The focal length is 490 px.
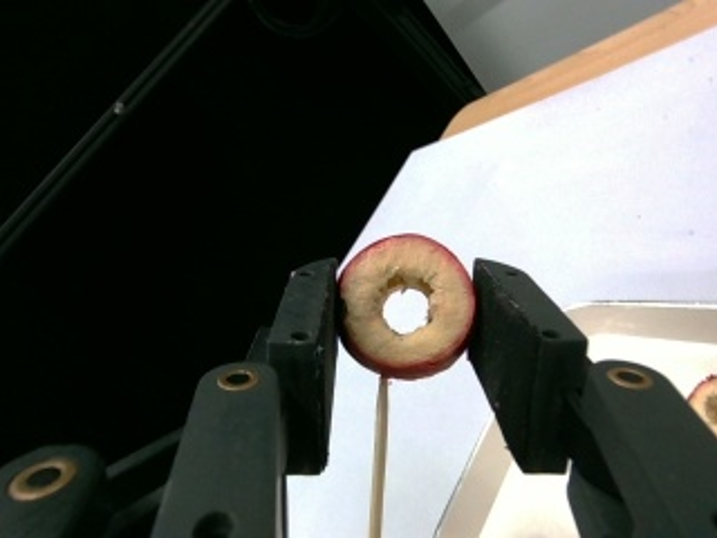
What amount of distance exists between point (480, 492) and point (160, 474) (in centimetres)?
19.2

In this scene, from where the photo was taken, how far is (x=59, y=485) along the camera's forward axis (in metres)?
0.053

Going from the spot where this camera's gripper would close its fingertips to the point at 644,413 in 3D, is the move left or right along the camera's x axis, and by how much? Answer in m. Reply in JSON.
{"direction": "right", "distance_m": 0.025}

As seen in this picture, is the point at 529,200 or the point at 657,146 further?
the point at 529,200

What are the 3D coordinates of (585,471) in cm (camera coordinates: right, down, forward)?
(3.1, 2.8, 6.6)

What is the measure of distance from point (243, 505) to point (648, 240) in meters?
0.259

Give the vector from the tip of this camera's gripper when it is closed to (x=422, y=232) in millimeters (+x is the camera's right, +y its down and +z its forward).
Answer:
(50, -41, 344)

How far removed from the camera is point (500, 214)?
1.219ft

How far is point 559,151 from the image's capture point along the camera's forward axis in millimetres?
361

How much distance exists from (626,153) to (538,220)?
6.6cm

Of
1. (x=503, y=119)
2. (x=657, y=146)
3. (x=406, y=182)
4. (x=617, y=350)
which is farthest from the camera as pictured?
(x=406, y=182)

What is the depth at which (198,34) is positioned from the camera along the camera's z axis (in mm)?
1143

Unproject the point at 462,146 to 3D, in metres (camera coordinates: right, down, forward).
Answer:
(0.109, -0.128, 0.508)

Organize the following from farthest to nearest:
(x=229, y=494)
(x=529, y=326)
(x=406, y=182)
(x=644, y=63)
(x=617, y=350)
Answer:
(x=406, y=182), (x=644, y=63), (x=617, y=350), (x=529, y=326), (x=229, y=494)

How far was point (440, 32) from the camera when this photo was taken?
54.35 inches

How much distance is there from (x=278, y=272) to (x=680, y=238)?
3.603ft

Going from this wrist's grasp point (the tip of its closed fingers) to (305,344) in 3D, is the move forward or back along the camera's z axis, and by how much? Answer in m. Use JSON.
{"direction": "back", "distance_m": 0.043}

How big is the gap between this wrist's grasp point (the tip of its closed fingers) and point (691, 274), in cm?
17.4

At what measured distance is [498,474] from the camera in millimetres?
224

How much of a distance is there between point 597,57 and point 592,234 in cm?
24.6

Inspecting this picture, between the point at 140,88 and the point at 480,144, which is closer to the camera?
the point at 480,144

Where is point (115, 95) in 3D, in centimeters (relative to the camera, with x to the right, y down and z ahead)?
(-53.7, -38.5, 107.8)

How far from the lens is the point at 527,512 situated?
0.205 metres

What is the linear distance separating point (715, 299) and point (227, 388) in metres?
0.215

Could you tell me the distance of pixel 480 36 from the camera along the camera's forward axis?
152.9 centimetres

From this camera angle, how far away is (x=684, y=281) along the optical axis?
21.7cm

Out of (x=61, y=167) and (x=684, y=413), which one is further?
(x=61, y=167)
